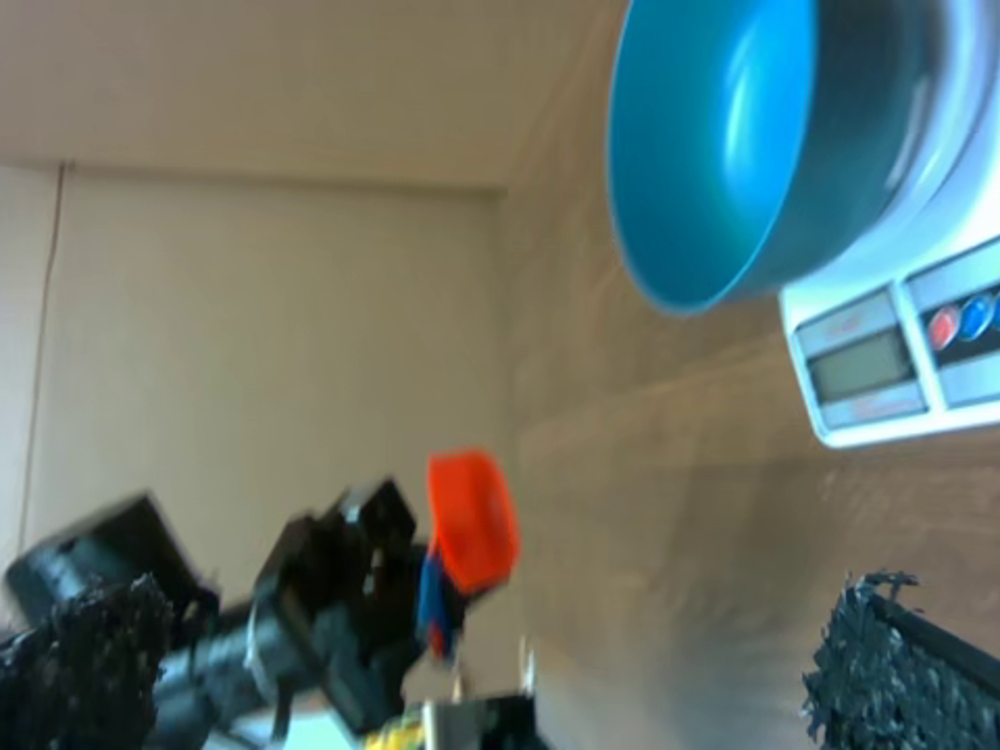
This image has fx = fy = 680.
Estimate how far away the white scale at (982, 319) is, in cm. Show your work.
True size ≈ 12.4 cm
Opposite edges: (928, 82), (996, 421)
Apparent size = √((996 - 928)² + (421 - 82)²) = 346 px
Distance = focal length × true size / apparent size = 680 × 12.4 / 346 = 24.4 cm
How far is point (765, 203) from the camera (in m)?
0.338
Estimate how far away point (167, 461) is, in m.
0.923
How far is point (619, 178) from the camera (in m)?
0.359
